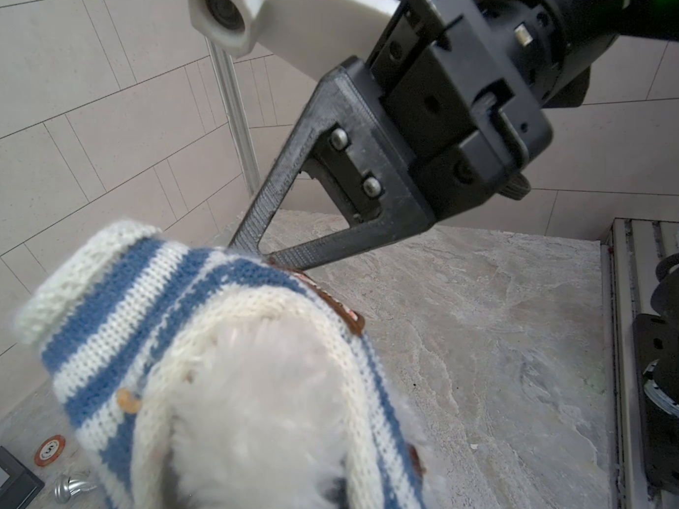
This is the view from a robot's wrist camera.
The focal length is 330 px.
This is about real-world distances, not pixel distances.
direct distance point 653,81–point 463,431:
49.7 centimetres.
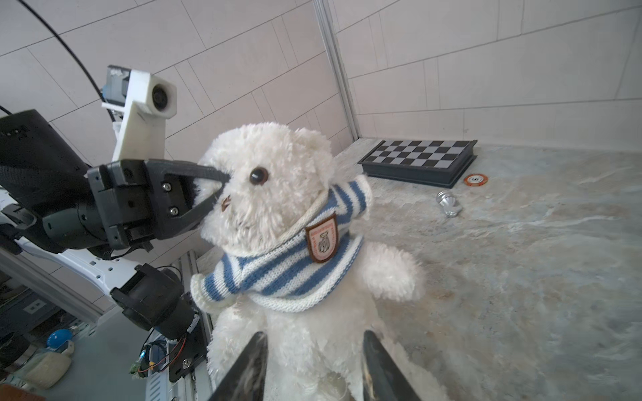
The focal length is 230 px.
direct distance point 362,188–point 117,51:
69.4 centimetres.
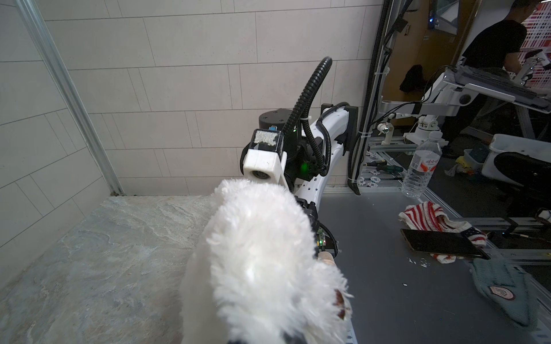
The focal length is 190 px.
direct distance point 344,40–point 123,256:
88.9 centimetres.
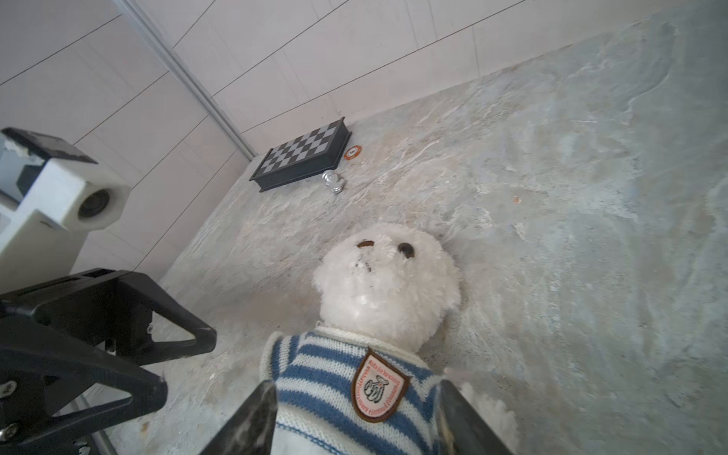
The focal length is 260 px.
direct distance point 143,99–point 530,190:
91.5 centimetres.
